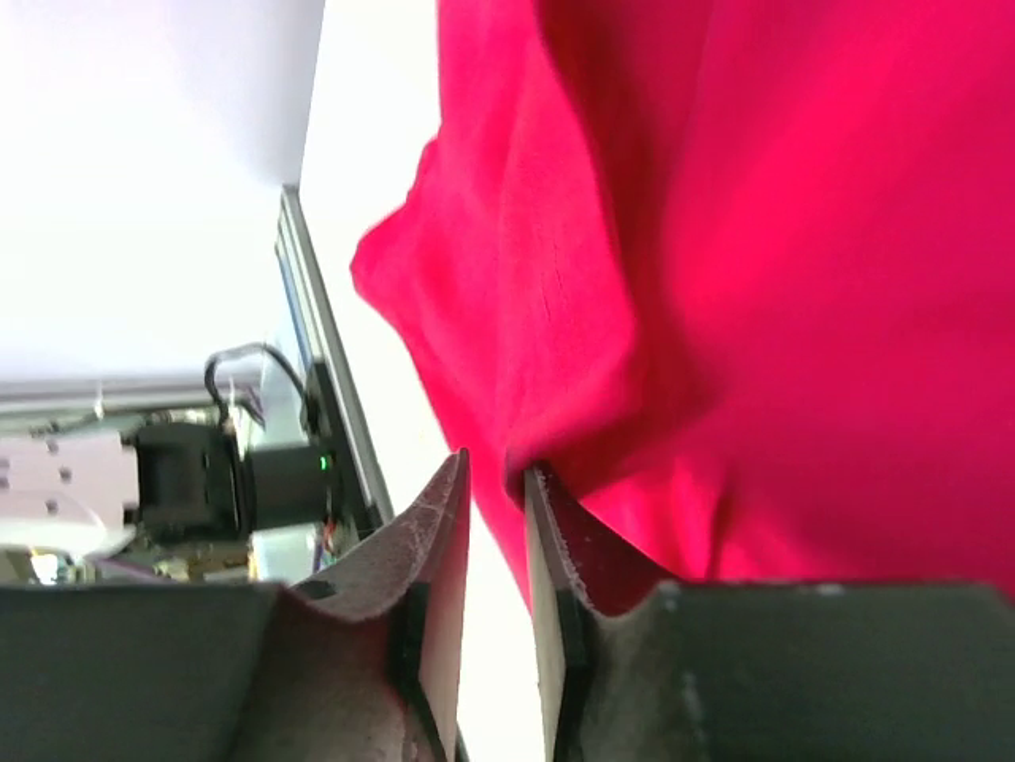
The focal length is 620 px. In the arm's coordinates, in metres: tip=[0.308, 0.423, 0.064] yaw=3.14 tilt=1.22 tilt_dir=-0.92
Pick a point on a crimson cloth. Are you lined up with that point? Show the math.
Crimson cloth: pixel (692, 262)
Spot straight below the gripper: (570, 461)
Offset right in the image ≈ 0.041 m
Offset up in the image ≈ 0.045 m
Image right, in the arm's axes = (cos(yaw), sin(yaw)) = (cos(3.14), sin(3.14)) = (-1.000, 0.002)
Image up, in the arm's axes = (-sin(yaw), cos(yaw)) = (-0.002, -1.000)
Move = offset right · image right + offset up · image up = 0.041 · (-1.000, 0.002) + 0.045 · (-0.002, -1.000) = (-0.041, -0.045) m
Goal = tip + move = (0.308, 0.423) + (-0.041, -0.045) = (0.267, 0.378) m
Distance to move = √((-0.041)² + (-0.045)²) = 0.061 m
Lined up (within 0.02 m)? 0.061 ≥ 0.02, so no
